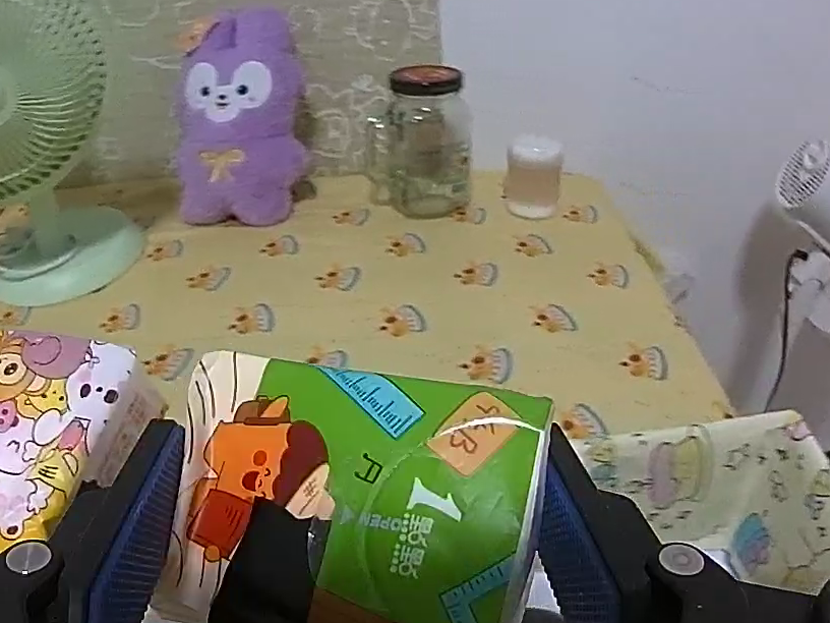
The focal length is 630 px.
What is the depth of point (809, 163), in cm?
54.9
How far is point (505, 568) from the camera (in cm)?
8.3
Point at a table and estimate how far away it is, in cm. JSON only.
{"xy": [558, 281], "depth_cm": 51.0}
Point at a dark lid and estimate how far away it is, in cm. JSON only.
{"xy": [426, 81], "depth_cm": 55.6}
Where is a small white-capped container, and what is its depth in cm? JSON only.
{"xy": [532, 175], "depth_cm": 59.2}
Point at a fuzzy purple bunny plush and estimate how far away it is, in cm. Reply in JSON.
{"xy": [241, 122], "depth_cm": 59.2}
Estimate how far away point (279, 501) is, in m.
0.100
